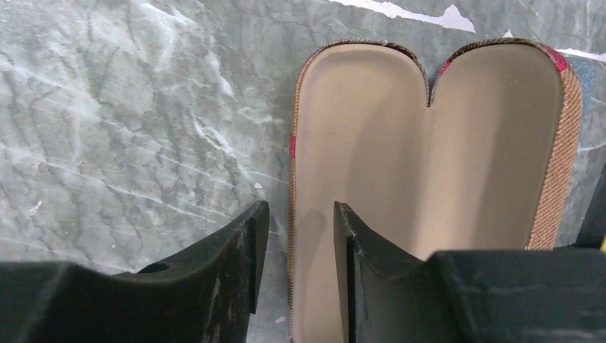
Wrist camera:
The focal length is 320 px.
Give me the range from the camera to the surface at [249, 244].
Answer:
About 0.112 meters
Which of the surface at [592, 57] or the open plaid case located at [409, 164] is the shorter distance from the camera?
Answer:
The open plaid case located at [409, 164]
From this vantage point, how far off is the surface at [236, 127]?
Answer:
About 0.140 meters
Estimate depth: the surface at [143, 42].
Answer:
About 0.121 meters
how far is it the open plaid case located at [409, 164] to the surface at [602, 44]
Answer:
About 0.152 meters
